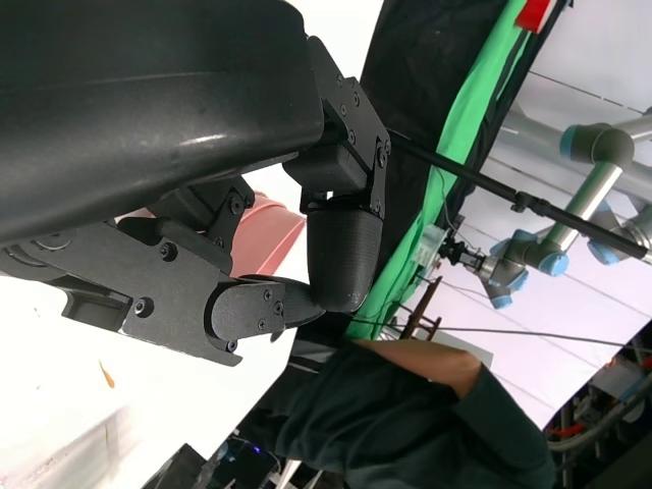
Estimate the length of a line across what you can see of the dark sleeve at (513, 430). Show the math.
Actual size ≈ 10.3 cm
Edges: (491, 451), (527, 418)
Size in the image = √((527 − 491)² + (451 − 418)²) = 49 px
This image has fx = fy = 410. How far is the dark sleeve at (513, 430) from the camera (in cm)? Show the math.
Depth = focal length × actual size ÷ size in the image = 410 × 10.3 ÷ 49 = 86.2 cm
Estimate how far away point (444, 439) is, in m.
0.856
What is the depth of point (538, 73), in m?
1.648
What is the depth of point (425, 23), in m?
0.699
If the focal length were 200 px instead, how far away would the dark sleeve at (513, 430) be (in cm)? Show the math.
Depth = focal length × actual size ÷ size in the image = 200 × 10.3 ÷ 49 = 42.0 cm
